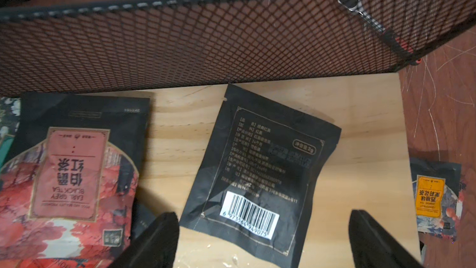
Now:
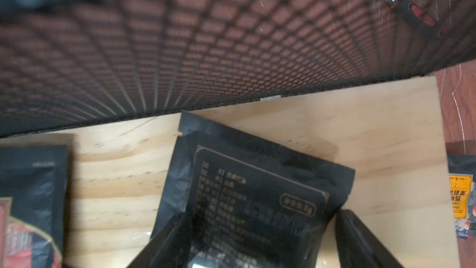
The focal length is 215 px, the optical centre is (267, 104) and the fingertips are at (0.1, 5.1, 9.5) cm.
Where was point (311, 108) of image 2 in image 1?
[315, 87]
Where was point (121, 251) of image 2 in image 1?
[176, 178]
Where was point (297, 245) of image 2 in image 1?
[303, 173]
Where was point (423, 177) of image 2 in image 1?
[389, 140]
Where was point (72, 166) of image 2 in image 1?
[150, 114]
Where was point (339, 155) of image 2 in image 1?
[333, 121]
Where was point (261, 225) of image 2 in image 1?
[279, 159]
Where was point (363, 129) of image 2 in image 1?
[350, 104]
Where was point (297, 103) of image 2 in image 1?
[306, 83]
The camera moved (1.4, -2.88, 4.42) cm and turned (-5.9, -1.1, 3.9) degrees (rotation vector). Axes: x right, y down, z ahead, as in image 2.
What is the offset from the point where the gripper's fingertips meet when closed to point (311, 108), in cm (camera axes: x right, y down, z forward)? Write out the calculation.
Match in image 1: (315, 87)
Lens distortion: small
Without the rotation = (315, 87) rotated by (5.9, 1.1, -3.9) degrees = (318, 61)
Parallax in y = 61 − 108 = -47 px
Pixels from centre = 61 − 104 = -43 px
Depth = (focal length × move down − pixels from centre × move ahead) / parallax = (215 × (-2.88) − (-43) × 4.42) / (-47) = (-619.2 − (-190.06)) / (-47) = -429.14 / (-47) = 9.1 cm
Right of the camera = (x − centre x) × depth / focal length = (311 − 267) × 9.1 / 215 = 1.9 cm
Down from the camera = (y − centre y) × depth / focal length = (108 − 104) × 9.1 / 215 = 0.2 cm
From the fingertips = (right, down, depth) − fingertips = (1.9, 0.2, 9.1) − (0.1, 5.1, 9.5) = (1.8, -4.9, -0.4) cm
If I closed now, would that point be between the fingertips? no
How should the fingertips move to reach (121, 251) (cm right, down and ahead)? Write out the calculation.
Match in image 1: (176, 178)
Lens distortion: small
Without the rotation = (176, 178) rotated by (5.9, 1.1, -3.9) degrees = (188, 159)
Parallax in y = 159 − 251 = -92 px
Pixels from centre = 159 − 104 = 55 px
Depth = (focal length × move down − pixels from centre × move ahead) / parallax = (215 × (-2.88) − 55 × 4.42) / (-92) = (-619.2 − 243.1) / (-92) = -862.3 / (-92) = 9.4 cm
Right of the camera ≈ -6.4 cm
Down from the camera ≈ 6.0 cm
From the fingertips = (right, down, depth) − fingertips = (-6.4, 6.0, 9.4) − (0.1, 5.1, 9.5) = (-6.5, 0.9, -0.1) cm
If I closed now, would that point be between the fingertips? no
